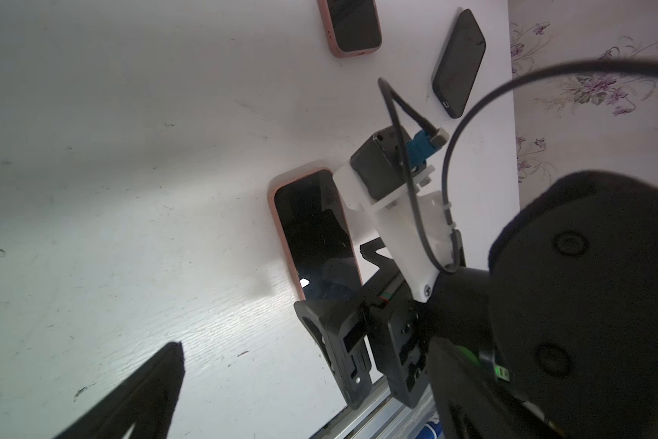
The distance separating the pink phone case seen at (341, 54) from the fingertips is 27 cm.
Looking down the gripper's axis, the fingertips are behind the black phone seen at (306, 208) by 17 cm.
